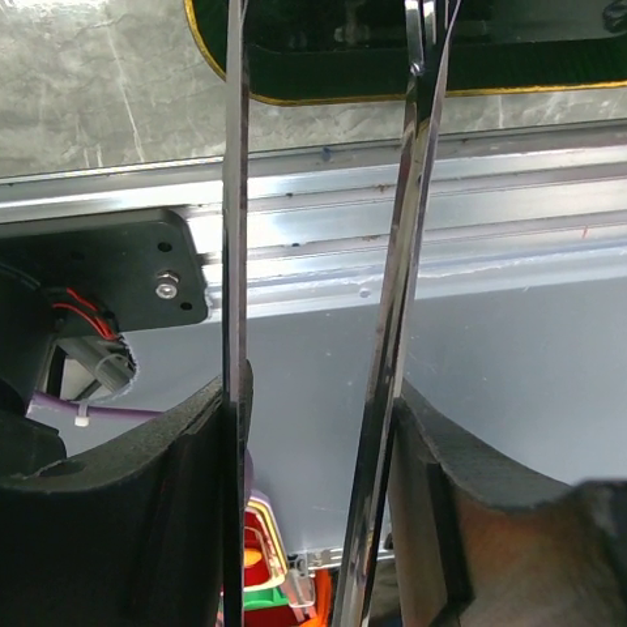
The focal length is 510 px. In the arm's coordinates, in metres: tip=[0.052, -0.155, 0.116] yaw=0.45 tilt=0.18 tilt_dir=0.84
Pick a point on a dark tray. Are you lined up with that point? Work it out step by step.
Dark tray: pixel (514, 45)
Going straight down, the gripper lands at: (316, 377)
Offset right in the picture ≈ 0.089 m
Offset up in the picture ≈ 0.051 m
Picture right, in the arm's axes = (cos(yaw), sin(yaw)) = (cos(0.45), sin(0.45)) = (0.900, 0.435)
Picture up, in the arm's axes = (-sin(yaw), cos(yaw)) = (-0.435, 0.900)
Move = offset right × picture right + offset up × picture up = 0.089 × (0.900, 0.435) + 0.051 × (-0.435, 0.900) = (0.058, 0.085) m
New position = tip + move = (0.052, -0.155) + (0.058, 0.085) = (0.110, -0.070) m
Distance to move = √(0.058² + 0.085²) = 0.103 m
Lined up (within 0.02 m)? 0.103 ≥ 0.02, so no
